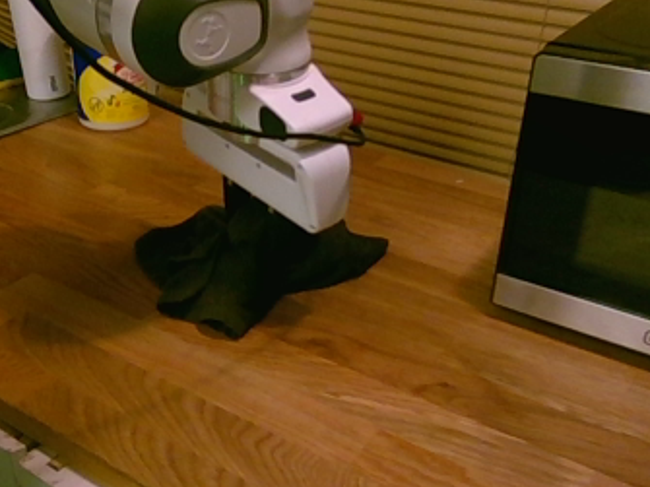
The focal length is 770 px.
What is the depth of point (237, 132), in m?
0.639
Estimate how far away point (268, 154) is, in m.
0.641
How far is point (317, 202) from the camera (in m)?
0.604
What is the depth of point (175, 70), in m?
0.522
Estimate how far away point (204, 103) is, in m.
0.688
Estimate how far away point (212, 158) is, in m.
0.712
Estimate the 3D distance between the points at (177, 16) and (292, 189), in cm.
18.1
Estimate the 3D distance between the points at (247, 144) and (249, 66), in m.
0.088
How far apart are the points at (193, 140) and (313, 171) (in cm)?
18.0
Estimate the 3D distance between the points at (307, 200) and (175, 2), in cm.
19.1
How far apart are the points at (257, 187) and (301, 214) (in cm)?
6.0
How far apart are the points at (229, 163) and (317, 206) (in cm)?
12.0
